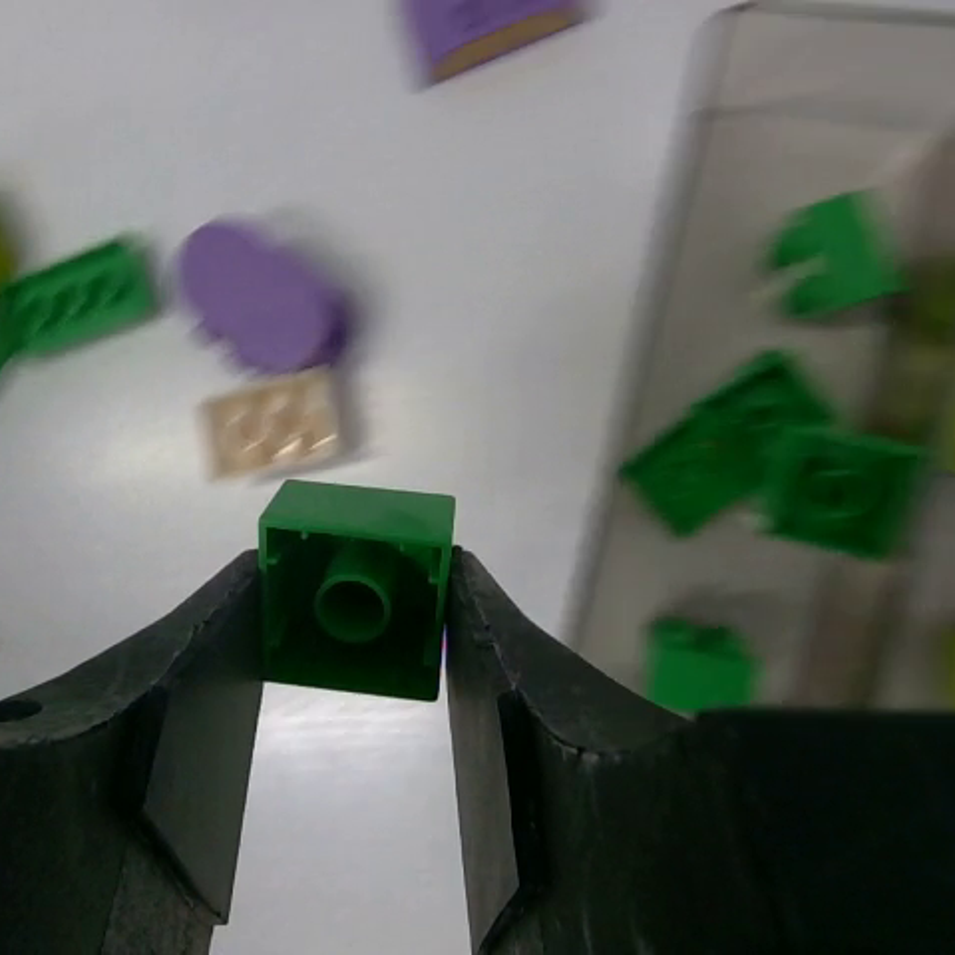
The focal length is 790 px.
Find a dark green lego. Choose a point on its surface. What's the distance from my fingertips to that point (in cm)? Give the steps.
Where the fingertips would meet: at (355, 570), depth ≈ 14.9 cm
Dark green lego: at (842, 488), depth ≈ 20.8 cm
Forward = object depth - fingertip depth = 20.8 - 14.9 = 5.9 cm
Right of the fingertips ≈ 12.8 cm
Down from the fingertips ≈ -1.4 cm
Distance = √(forward² + right² + down²) = √(5.9² + 12.8² + (-1.4)²) = 14.2 cm
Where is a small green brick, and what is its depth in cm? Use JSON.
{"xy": [96, 293], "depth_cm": 30.7}
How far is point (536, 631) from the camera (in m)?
0.102
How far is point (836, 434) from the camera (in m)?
0.205
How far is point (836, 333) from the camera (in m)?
0.256
